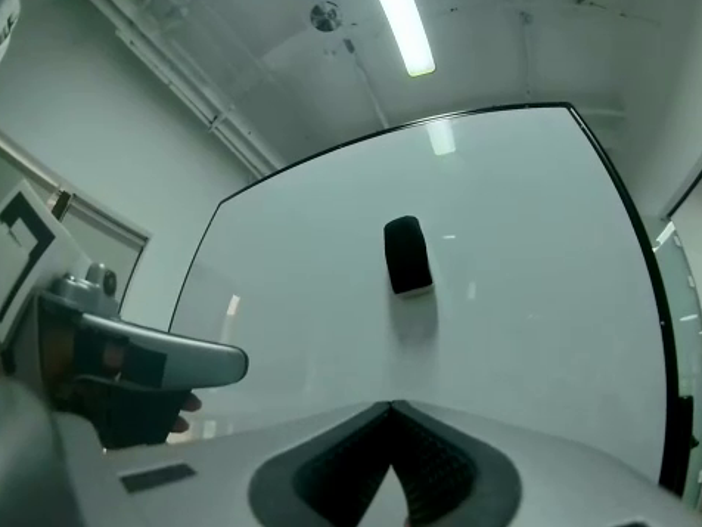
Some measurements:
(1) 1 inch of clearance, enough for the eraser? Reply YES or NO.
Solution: NO
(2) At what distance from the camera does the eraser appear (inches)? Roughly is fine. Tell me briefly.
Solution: Roughly 11 inches.
